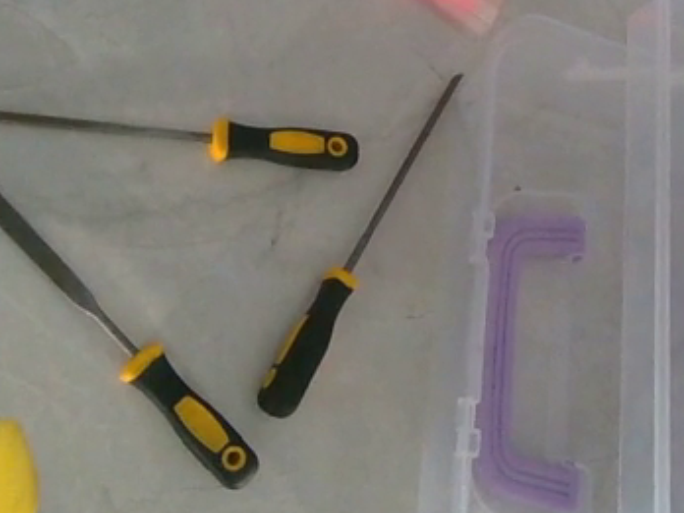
The horizontal offset in the image from the tool tip to the screwdriver located at x=297, y=360 is 0.044m to the left.
The metal shaft located at x=455, y=81 is positioned to the gripper's right.
The forward offset of the screwdriver located at x=297, y=360 from the gripper's fingertips along the gripper's axis is 0.161m.
Along the gripper's pointing direction, the metal shaft located at x=455, y=81 lies ahead of the fingertips by 0.282m.
